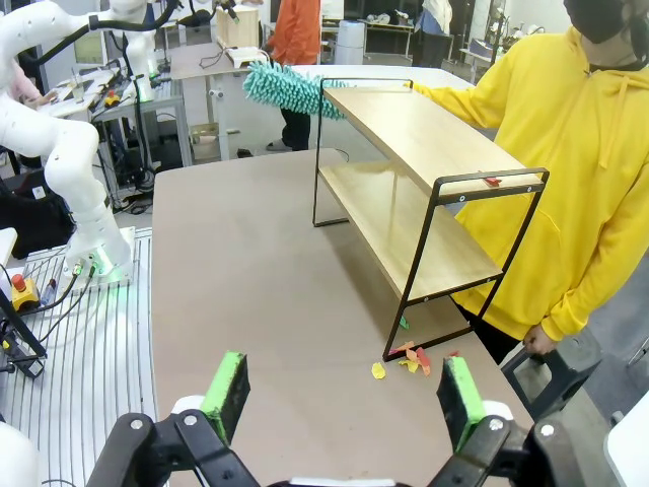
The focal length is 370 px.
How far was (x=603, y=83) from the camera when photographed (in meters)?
0.370

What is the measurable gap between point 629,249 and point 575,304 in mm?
139

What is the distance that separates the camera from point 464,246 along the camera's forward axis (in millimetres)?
539

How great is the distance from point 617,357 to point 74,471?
2019mm

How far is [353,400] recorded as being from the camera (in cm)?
54.1

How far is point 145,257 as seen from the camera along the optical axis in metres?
1.019

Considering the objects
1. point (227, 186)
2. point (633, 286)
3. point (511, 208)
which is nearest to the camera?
point (511, 208)

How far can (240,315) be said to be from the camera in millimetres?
695

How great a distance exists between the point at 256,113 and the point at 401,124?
246.7cm

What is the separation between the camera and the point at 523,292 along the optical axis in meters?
0.582

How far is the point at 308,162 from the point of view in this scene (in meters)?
1.108

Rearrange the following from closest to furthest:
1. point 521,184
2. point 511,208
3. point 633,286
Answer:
1. point 521,184
2. point 511,208
3. point 633,286

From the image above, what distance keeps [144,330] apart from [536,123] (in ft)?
3.041

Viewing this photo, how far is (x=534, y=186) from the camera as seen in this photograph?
382mm

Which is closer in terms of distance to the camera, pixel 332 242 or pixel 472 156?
pixel 472 156

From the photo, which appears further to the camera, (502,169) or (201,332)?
(201,332)

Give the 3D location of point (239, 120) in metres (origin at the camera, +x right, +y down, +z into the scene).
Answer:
(-0.574, -1.015, 2.681)

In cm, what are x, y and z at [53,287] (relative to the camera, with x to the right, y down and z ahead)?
(-77.1, 10.3, 90.3)

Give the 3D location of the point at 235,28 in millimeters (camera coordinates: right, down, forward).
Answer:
(-505, -1432, 2041)

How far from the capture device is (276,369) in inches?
23.54

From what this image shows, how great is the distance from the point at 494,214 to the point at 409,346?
26.8 cm

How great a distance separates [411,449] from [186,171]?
1054mm

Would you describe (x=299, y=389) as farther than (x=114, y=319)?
No
